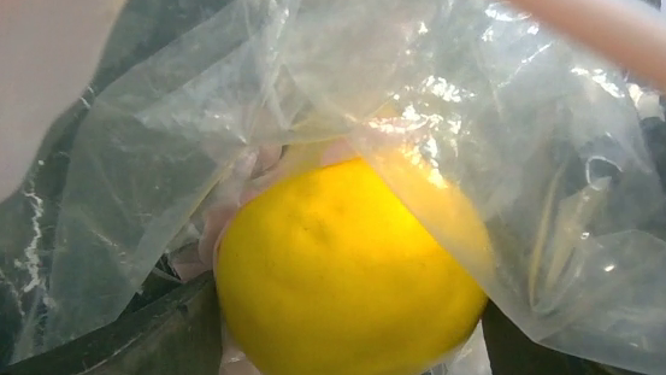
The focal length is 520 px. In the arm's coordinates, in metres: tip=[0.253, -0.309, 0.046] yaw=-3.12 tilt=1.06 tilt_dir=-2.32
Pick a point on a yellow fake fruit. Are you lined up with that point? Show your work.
Yellow fake fruit: pixel (351, 302)
Spot straight below the gripper: (353, 285)
Offset right in the image ≈ -0.028 m
Offset up in the image ≈ 0.008 m, ignoring height (the point only appears below the landing spot because of the viewpoint)
Image right, in the arm's axes = (cos(yaw), sin(yaw)) = (cos(-3.12), sin(-3.12)) = (-1.000, -0.022)
Image up, in the arm's axes = (-sin(yaw), cos(yaw)) = (0.022, -1.000)
Move = offset right * image right + offset up * image up = -0.028 * (-1.000, -0.022) + 0.008 * (0.022, -1.000) = (0.028, -0.007) m
Goal = tip + move = (0.253, -0.309) + (0.028, -0.007) = (0.281, -0.316) m
Length of the move = sqrt(0.028^2 + (-0.007)^2) = 0.029 m
Lined up (within 0.02 m)? 0.029 >= 0.02, so no
